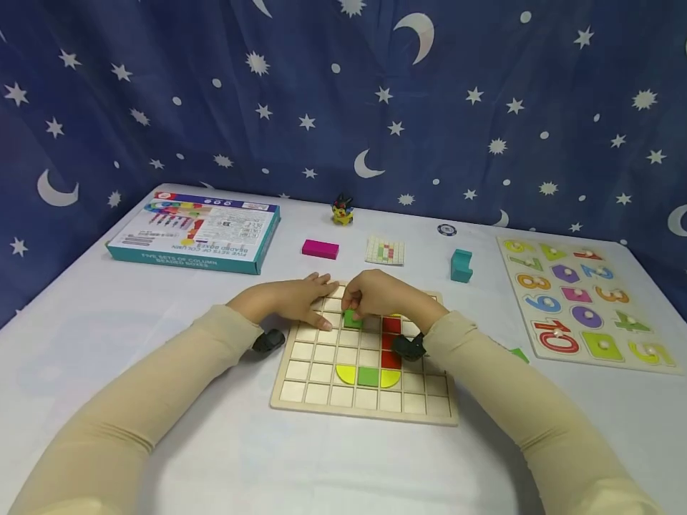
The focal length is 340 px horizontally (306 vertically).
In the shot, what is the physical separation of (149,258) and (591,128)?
0.767m

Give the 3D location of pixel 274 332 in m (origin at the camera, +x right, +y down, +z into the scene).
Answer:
(-0.089, 0.109, 0.449)

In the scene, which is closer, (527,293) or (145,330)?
(145,330)

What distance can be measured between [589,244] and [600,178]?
153mm

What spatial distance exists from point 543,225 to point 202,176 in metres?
0.722

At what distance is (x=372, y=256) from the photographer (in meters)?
0.611

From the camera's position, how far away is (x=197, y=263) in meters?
0.545

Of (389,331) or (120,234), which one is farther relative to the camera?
(120,234)

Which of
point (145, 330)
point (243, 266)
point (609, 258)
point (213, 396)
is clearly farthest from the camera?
point (609, 258)

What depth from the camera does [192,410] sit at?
38.7 cm

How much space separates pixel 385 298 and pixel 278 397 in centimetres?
18.0

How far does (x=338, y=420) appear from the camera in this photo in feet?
1.278

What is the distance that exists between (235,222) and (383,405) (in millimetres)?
399

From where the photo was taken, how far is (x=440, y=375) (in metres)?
0.437

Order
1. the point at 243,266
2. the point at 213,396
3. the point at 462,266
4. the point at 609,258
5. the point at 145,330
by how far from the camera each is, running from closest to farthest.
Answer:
the point at 213,396, the point at 145,330, the point at 243,266, the point at 462,266, the point at 609,258

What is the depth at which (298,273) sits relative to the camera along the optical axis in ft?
1.836

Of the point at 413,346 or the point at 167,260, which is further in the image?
the point at 167,260

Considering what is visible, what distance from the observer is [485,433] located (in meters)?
0.390

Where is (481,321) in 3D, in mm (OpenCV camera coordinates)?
(214, 110, 516)

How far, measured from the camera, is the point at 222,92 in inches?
21.80

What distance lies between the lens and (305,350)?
45.3 centimetres

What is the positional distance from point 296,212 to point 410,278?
0.278 m

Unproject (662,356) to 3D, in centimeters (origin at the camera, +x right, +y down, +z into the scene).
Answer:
(48.3, 16.6, 48.9)
